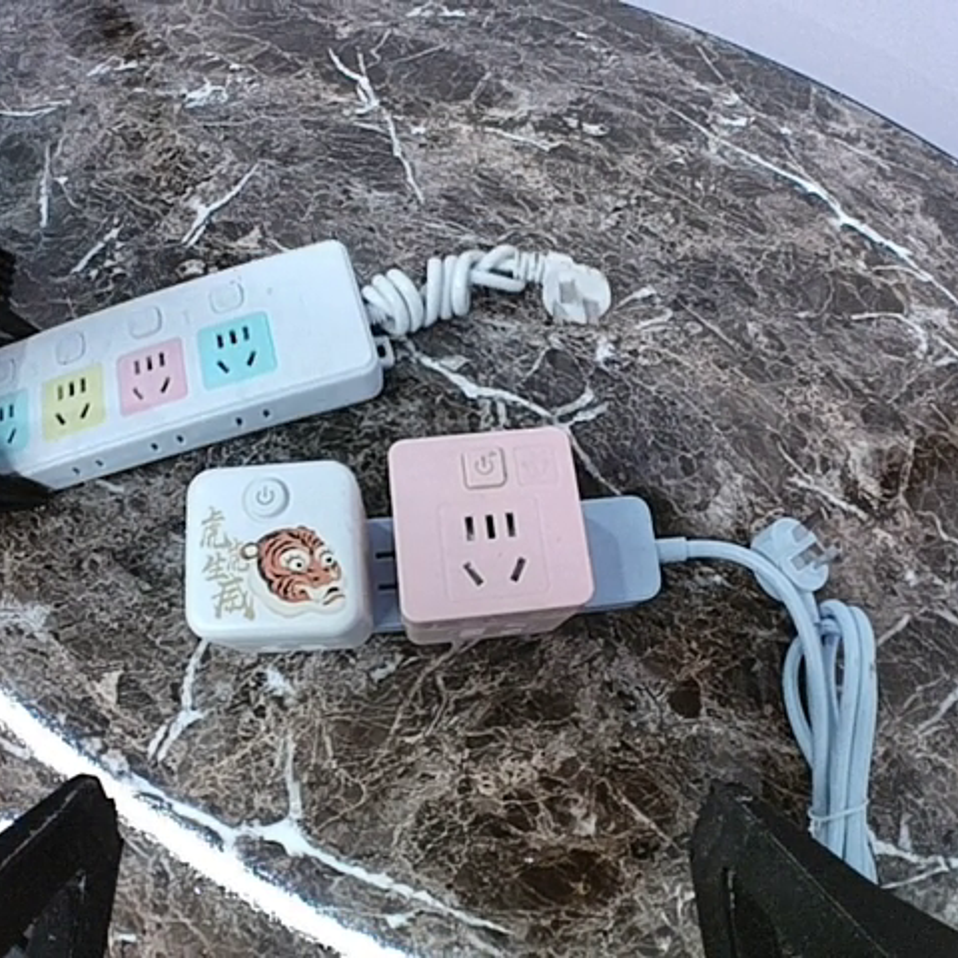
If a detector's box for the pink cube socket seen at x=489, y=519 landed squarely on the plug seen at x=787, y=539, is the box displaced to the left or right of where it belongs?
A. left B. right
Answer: B. right
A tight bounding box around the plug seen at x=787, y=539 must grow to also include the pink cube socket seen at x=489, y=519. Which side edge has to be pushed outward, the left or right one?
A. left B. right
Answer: A. left
